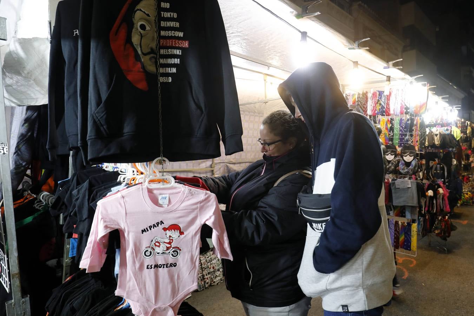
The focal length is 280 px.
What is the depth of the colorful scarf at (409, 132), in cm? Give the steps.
Edge pixels: (409, 117), (407, 143)
Real size ≈ 37.0 cm
Size in the image = √((409 − 407)² + (143 − 117)²) = 26 px
Depth = focal length × real size ÷ size in the image = 280 × 37.0 ÷ 26 = 398.5 cm
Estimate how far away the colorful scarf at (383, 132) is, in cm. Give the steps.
Edge pixels: (383, 117), (384, 144)
Real size ≈ 38.1 cm
Size in the image = √((384 − 383)² + (144 − 117)²) = 27 px
Depth = focal length × real size ÷ size in the image = 280 × 38.1 ÷ 27 = 395.1 cm
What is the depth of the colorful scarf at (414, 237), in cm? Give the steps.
Edge pixels: (414, 223), (414, 251)
Real size ≈ 35.6 cm
Size in the image = 251 − 223 = 28 px
Depth = focal length × real size ÷ size in the image = 280 × 35.6 ÷ 28 = 356.0 cm
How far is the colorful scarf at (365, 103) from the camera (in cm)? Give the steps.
Edge pixels: (364, 91), (365, 115)
Real size ≈ 32.3 cm
Size in the image = √((365 − 364)² + (115 − 91)²) = 24 px
Depth = focal length × real size ÷ size in the image = 280 × 32.3 ÷ 24 = 376.8 cm
